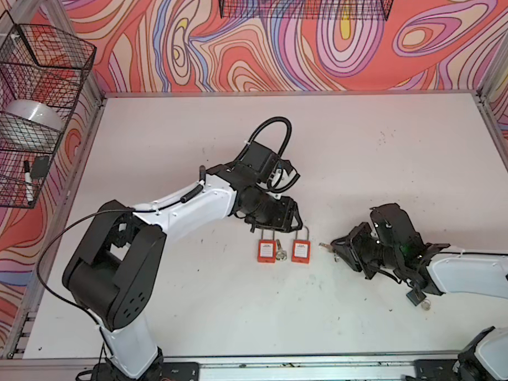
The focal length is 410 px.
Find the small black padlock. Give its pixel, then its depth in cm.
(416, 296), 85.0 cm
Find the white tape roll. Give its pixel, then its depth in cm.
(37, 126), 71.6 cm
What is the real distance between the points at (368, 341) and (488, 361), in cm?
23.9
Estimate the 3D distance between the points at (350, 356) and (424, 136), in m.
0.614
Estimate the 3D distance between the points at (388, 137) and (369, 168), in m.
0.130
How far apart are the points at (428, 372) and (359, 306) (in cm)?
16.5
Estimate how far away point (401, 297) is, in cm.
85.0
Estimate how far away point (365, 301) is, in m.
0.848
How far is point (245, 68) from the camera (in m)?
1.210
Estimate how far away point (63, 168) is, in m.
1.078
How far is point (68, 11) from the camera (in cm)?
104.4
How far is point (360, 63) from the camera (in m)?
1.213
